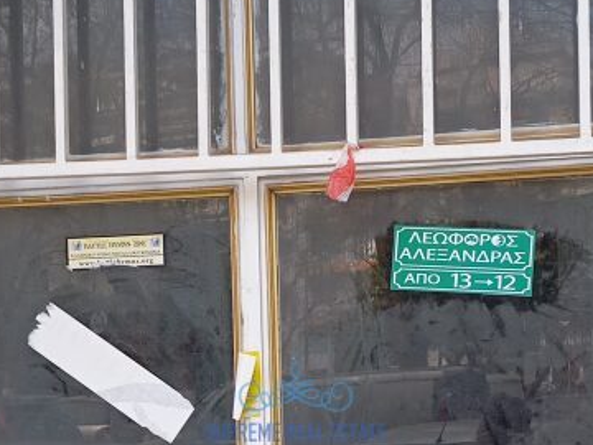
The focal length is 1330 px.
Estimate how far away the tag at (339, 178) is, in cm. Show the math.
Endpoints: (352, 146), (334, 202)
True size: about 13.4 cm
Size in the image = sqrt((352 - 334)^2 + (202 - 146)^2) = 59 px
Depth = focal length * true size / size in the image = 1330 * 13.4 / 59 = 302.1 cm
